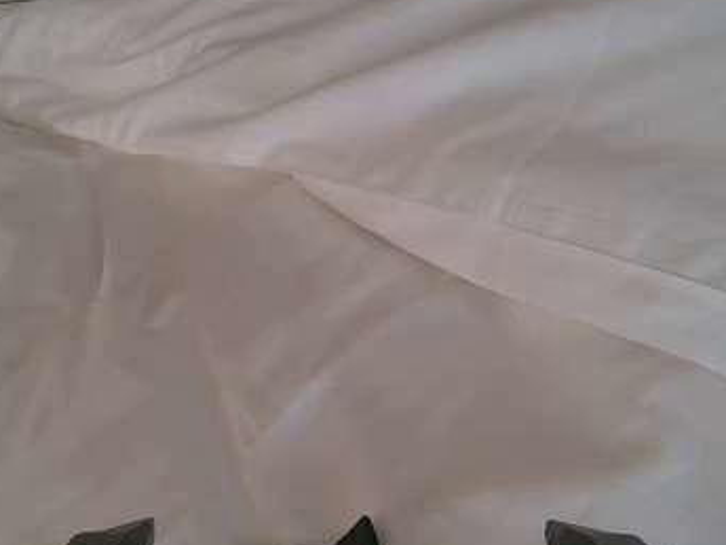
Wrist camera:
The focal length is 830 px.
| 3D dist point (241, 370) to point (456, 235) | 12 centimetres |
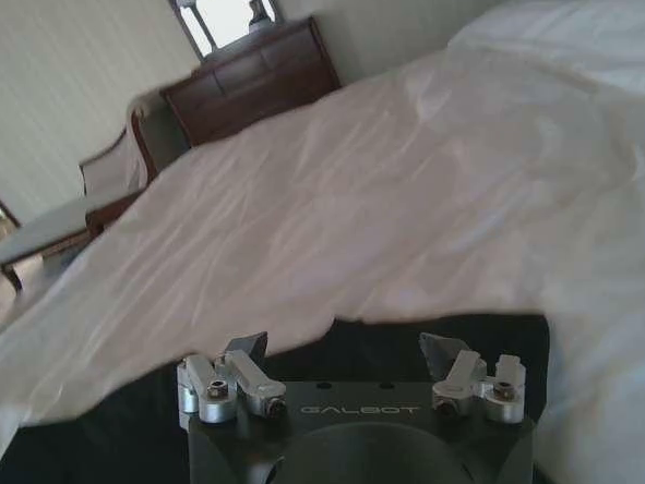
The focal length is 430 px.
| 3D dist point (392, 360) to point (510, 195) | 25 centimetres |
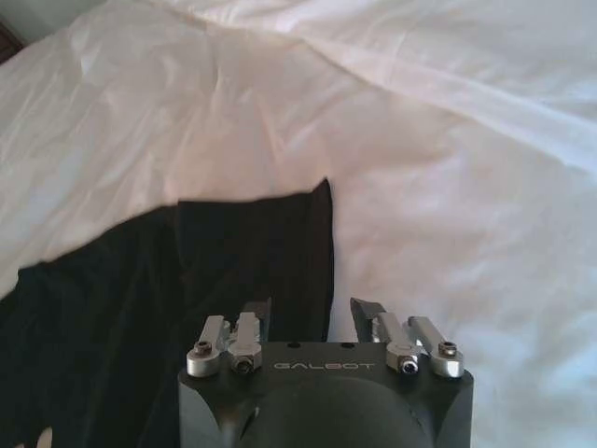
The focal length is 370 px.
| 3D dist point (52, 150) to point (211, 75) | 28 centimetres |
